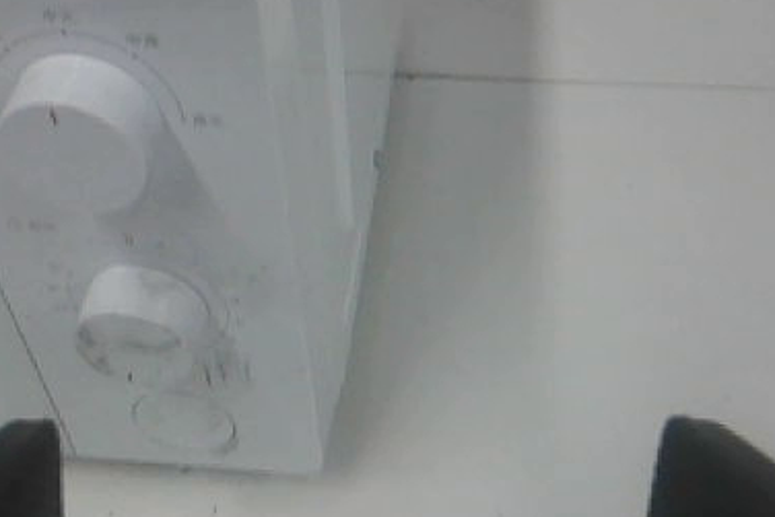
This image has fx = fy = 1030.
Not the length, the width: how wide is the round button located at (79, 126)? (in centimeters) ~3.4 cm.
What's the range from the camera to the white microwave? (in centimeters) ~24.4 cm.
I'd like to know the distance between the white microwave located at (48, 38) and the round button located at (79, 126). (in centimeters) ~2.3 cm.
